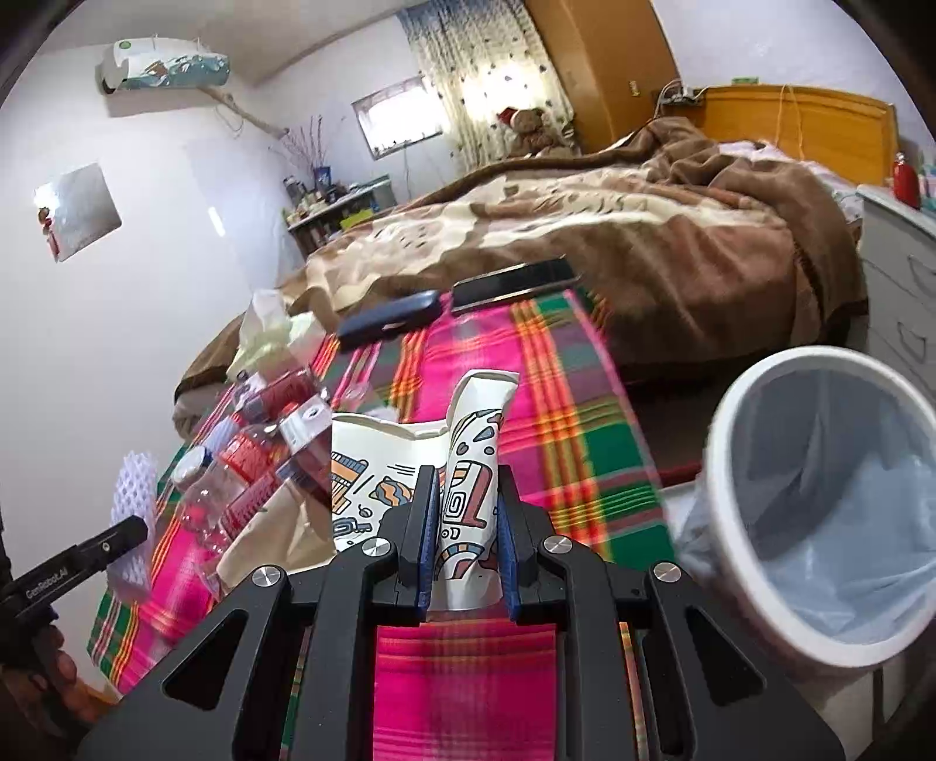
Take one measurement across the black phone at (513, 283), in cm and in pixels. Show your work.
True size ≈ 15.2 cm
Edge pixels: (451, 298), (572, 269)
Size in pixels = √((572 − 451)² + (298 − 269)²) = 124 px
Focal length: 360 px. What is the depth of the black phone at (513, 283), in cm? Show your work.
Depth = focal length × true size ÷ size in pixels = 360 × 15.2 ÷ 124 = 44.1 cm
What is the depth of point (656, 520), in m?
0.16
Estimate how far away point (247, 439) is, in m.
0.26
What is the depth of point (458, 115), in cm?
195.3
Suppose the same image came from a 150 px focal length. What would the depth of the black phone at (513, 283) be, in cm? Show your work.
Depth = focal length × true size ÷ size in pixels = 150 × 15.2 ÷ 124 = 18.4 cm
